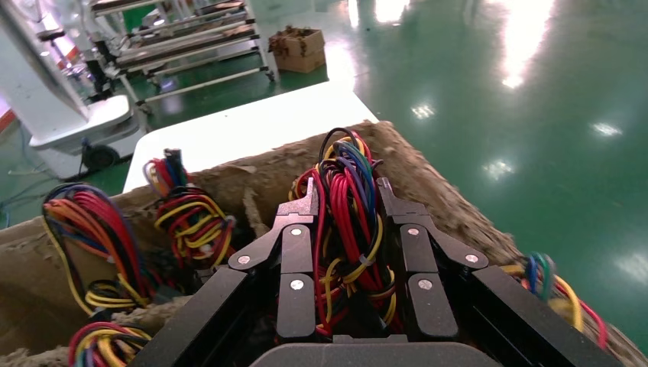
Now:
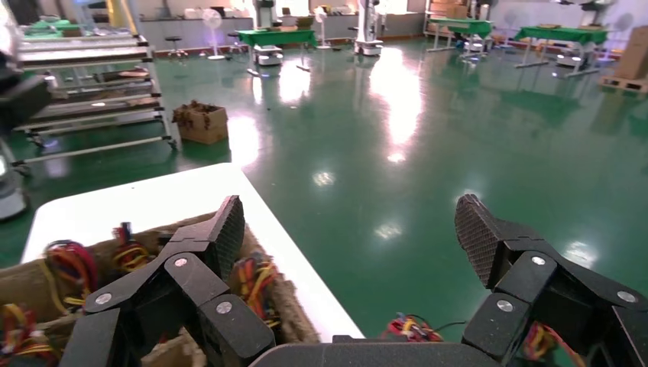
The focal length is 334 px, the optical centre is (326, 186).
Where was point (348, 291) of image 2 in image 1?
hidden
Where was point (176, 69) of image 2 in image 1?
[269, 1]
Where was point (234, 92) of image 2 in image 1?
[329, 15]
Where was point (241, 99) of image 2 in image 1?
[337, 22]
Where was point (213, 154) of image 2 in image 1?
[310, 83]
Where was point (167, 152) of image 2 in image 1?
[266, 84]
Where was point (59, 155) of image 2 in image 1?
[173, 93]
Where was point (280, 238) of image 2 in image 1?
hidden
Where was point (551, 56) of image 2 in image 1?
out of view
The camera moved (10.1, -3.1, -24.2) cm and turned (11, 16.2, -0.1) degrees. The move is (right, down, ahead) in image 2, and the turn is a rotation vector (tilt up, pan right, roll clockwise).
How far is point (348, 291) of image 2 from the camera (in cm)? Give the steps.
Same point in image 1: hidden, so can't triangulate
Depth by eye ≈ 167.8 cm
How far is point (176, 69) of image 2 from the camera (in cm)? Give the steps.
Same point in image 1: (269, 1)
Lens distortion: small
Without the rotation = (269, 1) rotated by (-11, -16.2, 0.1) degrees = (174, 65)
Parallax in y = 65 − 69 = -4 px, too small to triangulate
Depth by eye ≈ 560.2 cm
